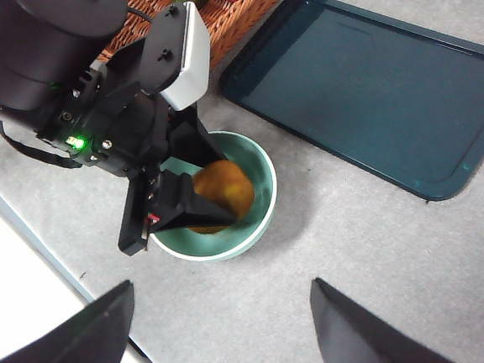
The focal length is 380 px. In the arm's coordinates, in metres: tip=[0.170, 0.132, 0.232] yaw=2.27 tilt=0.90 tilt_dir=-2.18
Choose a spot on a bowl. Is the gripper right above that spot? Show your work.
Bowl: at (263, 180)
Going straight down, the gripper lands at: (301, 356)
Error right in the picture ≈ -0.016 m
Error up in the picture ≈ 0.146 m
Picture right, in the arm's axes = (cos(yaw), sin(yaw)) = (cos(2.27), sin(2.27)) = (-0.644, 0.765)
Picture up, in the arm's axes = (-sin(yaw), cos(yaw)) = (-0.765, -0.644)
Move = error right × picture right + error up × picture up = -0.016 × (-0.644, 0.765) + 0.146 × (-0.765, -0.644) = (-0.101, -0.106) m
Goal = tip + move = (0.170, 0.132) + (-0.101, -0.106) = (0.069, 0.026) m
Distance to move = √((-0.101)² + (-0.106)²) = 0.146 m
Lined up (within 0.02 m)? 0.146 ≥ 0.02, so no
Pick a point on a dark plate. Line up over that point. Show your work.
Dark plate: at (358, 93)
Going straight down, the gripper lands at: (301, 356)
Error right in the picture ≈ 0.079 m
Error up in the picture ≈ 0.240 m
Picture right, in the arm's axes = (cos(yaw), sin(yaw)) = (cos(2.27), sin(2.27)) = (-0.644, 0.765)
Picture up, in the arm's axes = (-sin(yaw), cos(yaw)) = (-0.765, -0.644)
Move = error right × picture right + error up × picture up = 0.079 × (-0.644, 0.765) + 0.240 × (-0.765, -0.644) = (-0.234, -0.094) m
Goal = tip + move = (0.170, 0.132) + (-0.234, -0.094) = (-0.064, 0.038) m
Distance to move = √((-0.234)² + (-0.094)²) = 0.252 m
Lined up already (within 0.02 m)? 0.252 ≥ 0.02, so no
